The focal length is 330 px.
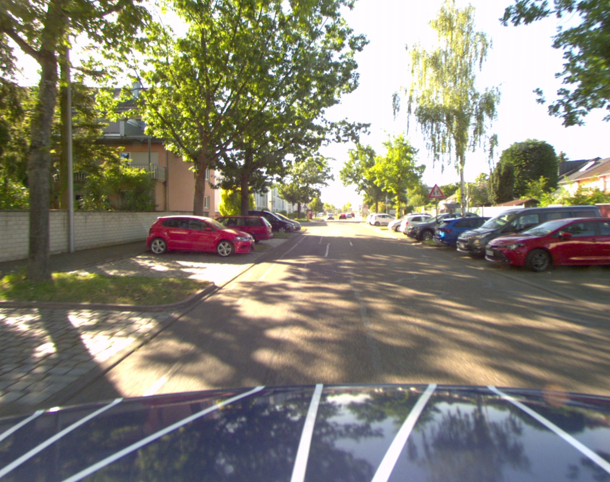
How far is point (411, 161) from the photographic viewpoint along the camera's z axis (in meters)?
32.7

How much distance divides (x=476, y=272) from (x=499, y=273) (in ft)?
2.15

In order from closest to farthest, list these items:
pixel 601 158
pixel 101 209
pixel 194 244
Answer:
pixel 194 244 → pixel 101 209 → pixel 601 158

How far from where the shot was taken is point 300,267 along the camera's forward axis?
10690 mm

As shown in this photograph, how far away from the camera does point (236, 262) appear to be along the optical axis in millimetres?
11801

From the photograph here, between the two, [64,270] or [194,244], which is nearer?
[64,270]

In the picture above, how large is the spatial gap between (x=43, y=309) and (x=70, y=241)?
6.80 metres

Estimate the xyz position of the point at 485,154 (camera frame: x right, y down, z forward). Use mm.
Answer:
(9178, -4363, 16183)

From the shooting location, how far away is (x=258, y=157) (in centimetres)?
2492

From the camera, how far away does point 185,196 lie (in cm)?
2818

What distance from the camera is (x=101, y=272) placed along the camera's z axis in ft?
31.7

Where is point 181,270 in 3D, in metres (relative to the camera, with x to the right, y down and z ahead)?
(-3.61, 0.85, 10.15)

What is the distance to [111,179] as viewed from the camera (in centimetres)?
1531

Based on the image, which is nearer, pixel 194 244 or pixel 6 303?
pixel 6 303

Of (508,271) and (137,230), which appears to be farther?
(137,230)

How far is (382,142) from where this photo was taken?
32.0 meters

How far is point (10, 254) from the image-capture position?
973 centimetres

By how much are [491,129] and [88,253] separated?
17.5 m

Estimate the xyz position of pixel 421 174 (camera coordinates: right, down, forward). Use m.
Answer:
(11.26, -6.45, 31.25)

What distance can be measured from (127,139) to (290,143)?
10.8m

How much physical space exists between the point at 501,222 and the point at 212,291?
986 cm

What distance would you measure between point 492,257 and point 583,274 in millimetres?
2562

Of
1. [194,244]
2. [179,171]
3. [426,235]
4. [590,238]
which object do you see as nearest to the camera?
[590,238]
